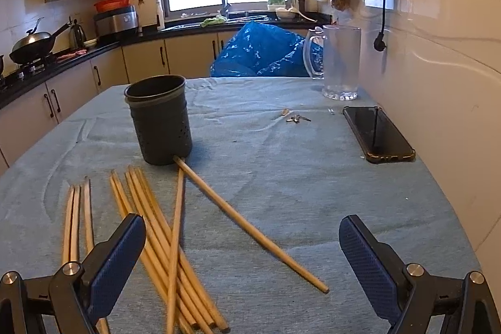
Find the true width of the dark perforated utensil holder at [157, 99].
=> 7.1 cm
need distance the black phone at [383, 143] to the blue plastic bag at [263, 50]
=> 64.8 cm
